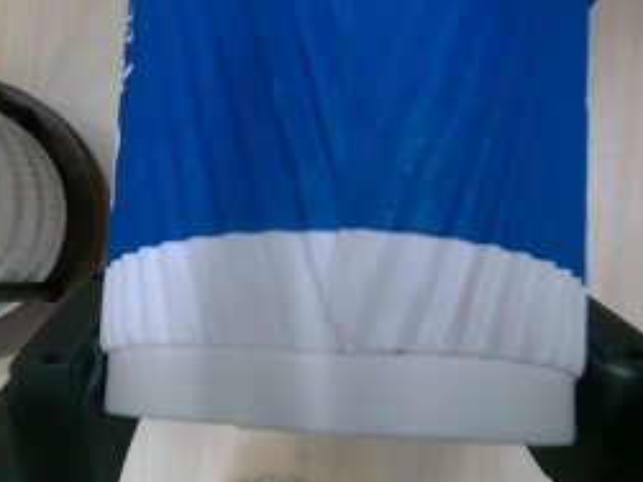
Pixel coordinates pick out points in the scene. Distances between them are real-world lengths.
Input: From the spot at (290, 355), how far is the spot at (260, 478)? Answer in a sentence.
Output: distance from the spot at (290, 355) to the spot at (260, 478) is roughly 166 mm
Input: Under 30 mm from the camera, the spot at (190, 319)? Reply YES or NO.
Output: NO
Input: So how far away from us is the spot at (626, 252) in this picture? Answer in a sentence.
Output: By my estimate, the spot at (626, 252) is 221 mm from the camera.
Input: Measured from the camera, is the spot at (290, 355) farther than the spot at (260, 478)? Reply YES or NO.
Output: NO
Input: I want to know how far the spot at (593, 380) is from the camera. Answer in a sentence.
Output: Seen from the camera, the spot at (593, 380) lies at a depth of 74 mm.
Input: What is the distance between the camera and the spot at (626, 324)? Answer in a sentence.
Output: The spot at (626, 324) sits 80 mm from the camera.
